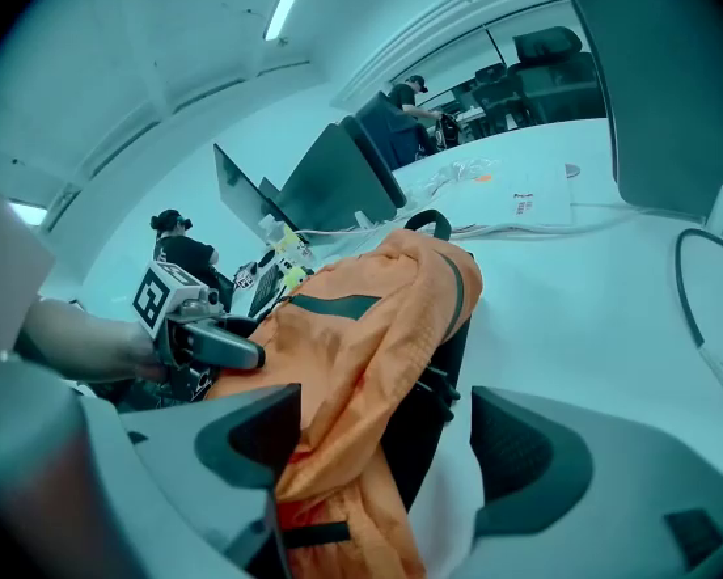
what depth is the surface at column 438, row 392 at
Tell me briefly. Maybe 0.123 meters.
How much is the distance from the surface at column 206, row 180 to the surface at column 301, row 275? Tell me briefly. 2.804 meters or so.
Which one is more in the foreground, the surface at column 320, row 117 or the surface at column 206, row 180? Answer in a sentence. The nearer one is the surface at column 206, row 180.
What depth does the camera see the surface at column 224, row 173 at? Tell me briefly. Estimated at 0.536 meters.
Depth check: is the surface at column 231, row 168 in front of the surface at column 290, row 160 from the camera's point of view? Yes or no? Yes
Please tell me the depth of the surface at column 301, row 275 as seen from the camera. Tell me briefly. Looks like 0.381 meters.
need distance the surface at column 438, row 392 to the surface at column 290, row 160
Tell me briefly. Close to 3.183 meters.
